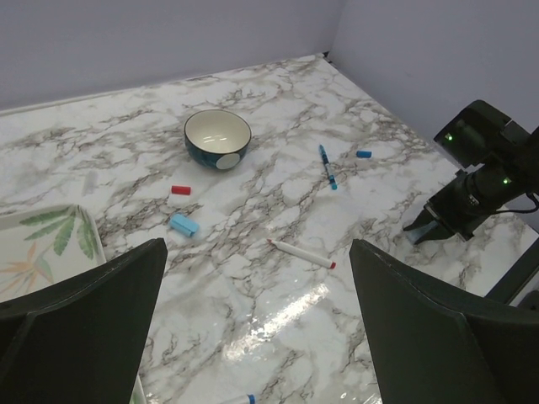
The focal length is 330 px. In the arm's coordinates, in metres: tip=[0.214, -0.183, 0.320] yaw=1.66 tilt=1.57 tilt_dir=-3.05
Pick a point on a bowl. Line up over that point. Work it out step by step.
Bowl: at (203, 153)
Spot straight below the gripper: (214, 388)
Error right in the image ≈ -0.059 m
Error up in the image ≈ 0.321 m
Image right, in the arm's axes = (cos(yaw), sin(yaw)) = (cos(1.66), sin(1.66)) = (-0.089, 0.996)
Image up, in the arm's axes = (-sin(yaw), cos(yaw)) = (-0.996, -0.089)
Move = error right × image right + error up × image up = -0.059 × (-0.089, 0.996) + 0.321 × (-0.996, -0.089) = (-0.314, -0.087) m
New position = tip + move = (0.214, -0.183) + (-0.314, -0.087) = (-0.100, -0.270) m
Length of the move = √((-0.314)² + (-0.087)²) = 0.326 m
Lined up already (within 0.02 m)? 0.326 ≥ 0.02, so no
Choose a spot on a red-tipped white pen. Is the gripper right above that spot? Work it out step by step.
Red-tipped white pen: at (302, 253)
Spot straight below the gripper: (214, 388)
Error right in the image ≈ 0.111 m
Error up in the image ≈ 0.187 m
Image right, in the arm's axes = (cos(yaw), sin(yaw)) = (cos(1.66), sin(1.66)) = (-0.089, 0.996)
Image up, in the arm's axes = (-sin(yaw), cos(yaw)) = (-0.996, -0.089)
Move = error right × image right + error up × image up = 0.111 × (-0.089, 0.996) + 0.187 × (-0.996, -0.089) = (-0.196, 0.094) m
New position = tip + move = (0.214, -0.183) + (-0.196, 0.094) = (0.018, -0.089) m
Length of the move = √((-0.196)² + 0.094²) = 0.217 m
Lined up (within 0.02 m)? 0.217 ≥ 0.02, so no
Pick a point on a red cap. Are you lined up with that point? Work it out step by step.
Red cap: at (181, 190)
Spot straight below the gripper: (214, 388)
Error right in the image ≈ -0.087 m
Error up in the image ≈ 0.283 m
Image right, in the arm's axes = (cos(yaw), sin(yaw)) = (cos(1.66), sin(1.66)) = (-0.089, 0.996)
Image up, in the arm's axes = (-sin(yaw), cos(yaw)) = (-0.996, -0.089)
Move = error right × image right + error up × image up = -0.087 × (-0.089, 0.996) + 0.283 × (-0.996, -0.089) = (-0.274, -0.112) m
New position = tip + move = (0.214, -0.183) + (-0.274, -0.112) = (-0.060, -0.295) m
Length of the move = √((-0.274)² + (-0.112)²) = 0.296 m
Lined up (within 0.02 m)? 0.296 ≥ 0.02, so no
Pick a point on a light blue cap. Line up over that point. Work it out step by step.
Light blue cap: at (184, 224)
Spot straight below the gripper: (214, 388)
Error right in the image ≈ -0.070 m
Error up in the image ≈ 0.211 m
Image right, in the arm's axes = (cos(yaw), sin(yaw)) = (cos(1.66), sin(1.66)) = (-0.089, 0.996)
Image up, in the arm's axes = (-sin(yaw), cos(yaw)) = (-0.996, -0.089)
Move = error right × image right + error up × image up = -0.070 × (-0.089, 0.996) + 0.211 × (-0.996, -0.089) = (-0.204, -0.088) m
New position = tip + move = (0.214, -0.183) + (-0.204, -0.088) = (0.010, -0.271) m
Length of the move = √((-0.204)² + (-0.088)²) = 0.222 m
Lined up already (within 0.02 m)? 0.222 ≥ 0.02, so no
